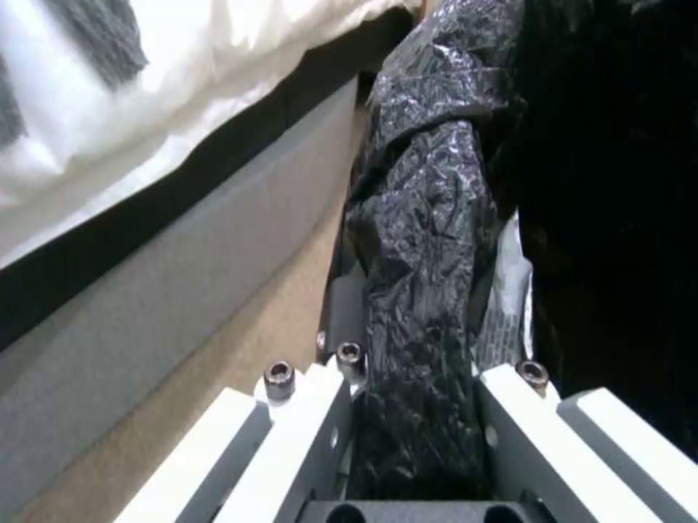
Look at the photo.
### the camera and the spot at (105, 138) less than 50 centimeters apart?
yes

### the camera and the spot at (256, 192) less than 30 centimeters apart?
no

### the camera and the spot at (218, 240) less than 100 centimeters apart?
yes

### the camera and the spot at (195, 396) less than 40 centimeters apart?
no

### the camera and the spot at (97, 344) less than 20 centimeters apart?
no

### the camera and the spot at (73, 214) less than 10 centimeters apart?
no

